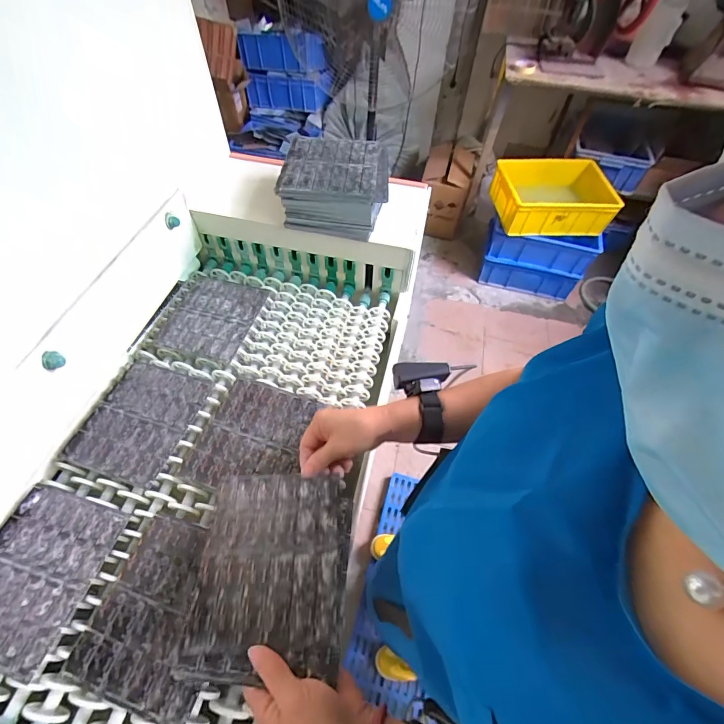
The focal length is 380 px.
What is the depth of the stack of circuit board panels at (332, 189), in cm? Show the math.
Edge pixels: (275, 188), (388, 188)
True size ≈ 20.5 cm
Size in the image = 388 − 275 = 113 px
Depth = focal length × true size / size in the image = 380 × 20.5 / 113 = 68.9 cm
